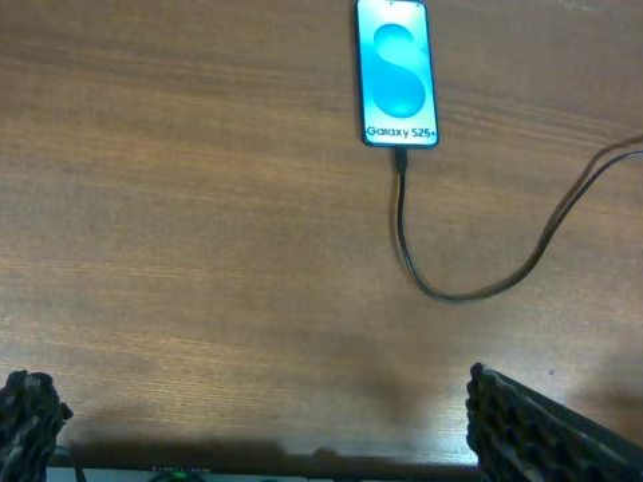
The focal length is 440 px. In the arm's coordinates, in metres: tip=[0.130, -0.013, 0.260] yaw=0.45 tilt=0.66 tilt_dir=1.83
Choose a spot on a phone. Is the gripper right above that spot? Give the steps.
Phone: at (393, 38)
Where the gripper would land: (217, 344)
Gap right in the picture ≈ 0.164 m
Gap up in the picture ≈ 0.300 m
Picture right, in the arm's axes = (cos(yaw), sin(yaw)) = (cos(0.45), sin(0.45)) = (0.900, 0.435)
Picture up, in the arm's axes = (-sin(yaw), cos(yaw)) = (-0.435, 0.900)
Move = gap right × picture right + gap up × picture up = 0.164 × (0.900, 0.435) + 0.300 × (-0.435, 0.900) = (0.017, 0.341) m
New position = tip + move = (0.130, -0.013) + (0.017, 0.341) = (0.147, 0.328) m
Distance to move = √(0.017² + 0.341²) = 0.341 m
Lined up (within 0.02 m)? 0.341 ≥ 0.02, so no
